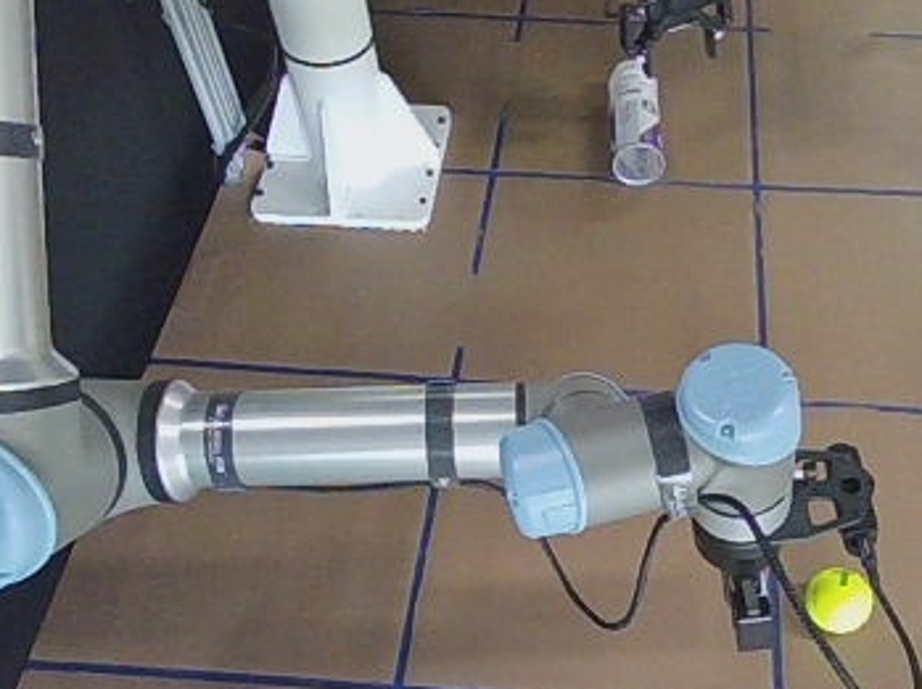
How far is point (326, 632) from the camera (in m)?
1.058
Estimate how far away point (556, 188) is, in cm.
145.9
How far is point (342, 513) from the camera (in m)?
1.144
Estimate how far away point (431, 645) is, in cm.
104.9
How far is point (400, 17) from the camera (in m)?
1.709
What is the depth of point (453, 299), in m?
1.336
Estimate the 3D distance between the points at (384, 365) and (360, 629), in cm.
36.3
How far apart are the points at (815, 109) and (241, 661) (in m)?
1.184
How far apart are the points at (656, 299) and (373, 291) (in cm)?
38.8
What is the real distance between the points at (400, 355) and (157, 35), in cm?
58.0
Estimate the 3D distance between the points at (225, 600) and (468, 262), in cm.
56.2
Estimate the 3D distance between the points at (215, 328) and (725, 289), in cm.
69.0
